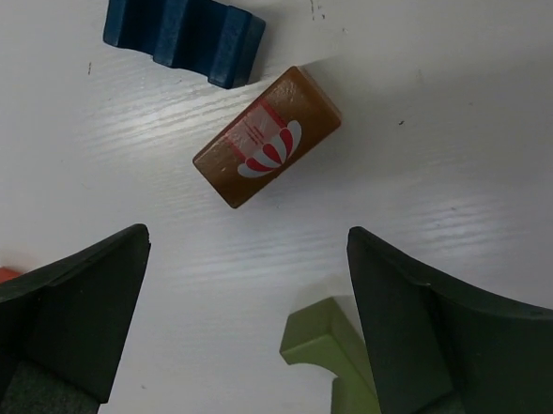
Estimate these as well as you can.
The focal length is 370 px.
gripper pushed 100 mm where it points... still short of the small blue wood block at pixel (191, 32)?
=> Nope.
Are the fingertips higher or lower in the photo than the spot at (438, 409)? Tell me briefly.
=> In the photo, the fingertips appear higher than the spot at (438, 409).
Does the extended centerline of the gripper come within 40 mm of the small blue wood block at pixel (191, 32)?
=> Nope.
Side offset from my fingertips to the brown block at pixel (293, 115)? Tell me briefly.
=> Around 18 mm right.
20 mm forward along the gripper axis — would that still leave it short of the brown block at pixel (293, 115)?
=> Yep.
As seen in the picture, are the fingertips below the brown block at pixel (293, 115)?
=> Yep.
